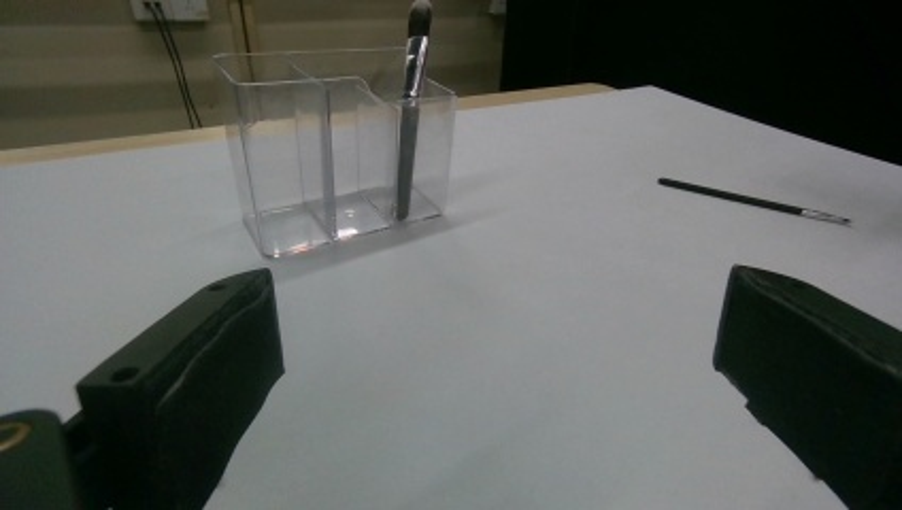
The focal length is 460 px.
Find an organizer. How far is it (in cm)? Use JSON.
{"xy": [313, 105], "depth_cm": 23.5}
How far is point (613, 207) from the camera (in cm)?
36.4
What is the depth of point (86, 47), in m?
1.095
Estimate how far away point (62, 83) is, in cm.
110.0
